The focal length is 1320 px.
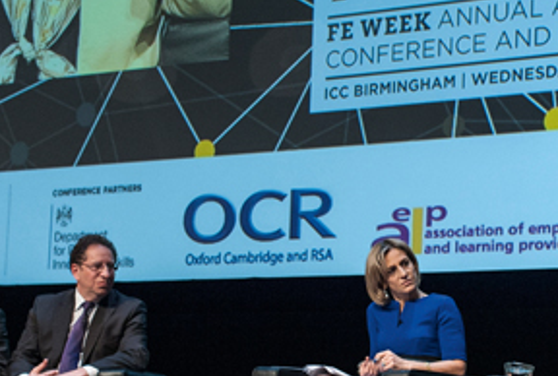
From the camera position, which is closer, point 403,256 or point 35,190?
point 403,256

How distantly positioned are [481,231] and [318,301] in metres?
0.76

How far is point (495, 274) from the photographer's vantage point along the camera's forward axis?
4.83 metres

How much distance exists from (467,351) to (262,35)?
152 cm

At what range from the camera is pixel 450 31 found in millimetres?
4974

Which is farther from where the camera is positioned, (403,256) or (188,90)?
(188,90)

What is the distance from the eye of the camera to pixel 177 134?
553cm

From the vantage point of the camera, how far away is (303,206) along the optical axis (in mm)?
5177

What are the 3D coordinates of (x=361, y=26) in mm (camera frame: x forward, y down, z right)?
(5167, -626, 320)

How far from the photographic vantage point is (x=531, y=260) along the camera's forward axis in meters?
4.68

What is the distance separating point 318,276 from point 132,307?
28.5 inches

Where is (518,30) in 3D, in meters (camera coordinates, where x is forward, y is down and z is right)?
(4.83, -0.57, 0.87)

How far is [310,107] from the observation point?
17.2 feet

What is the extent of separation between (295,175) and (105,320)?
93cm

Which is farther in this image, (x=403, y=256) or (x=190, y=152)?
(x=190, y=152)

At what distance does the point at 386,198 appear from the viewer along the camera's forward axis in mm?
4993

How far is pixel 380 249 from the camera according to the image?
462cm

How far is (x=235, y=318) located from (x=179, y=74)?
1.05 metres

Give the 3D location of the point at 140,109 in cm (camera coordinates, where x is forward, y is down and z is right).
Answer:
(565, -33, -59)

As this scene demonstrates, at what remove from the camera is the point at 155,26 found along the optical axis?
18.6ft

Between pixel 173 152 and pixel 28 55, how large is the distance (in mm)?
930
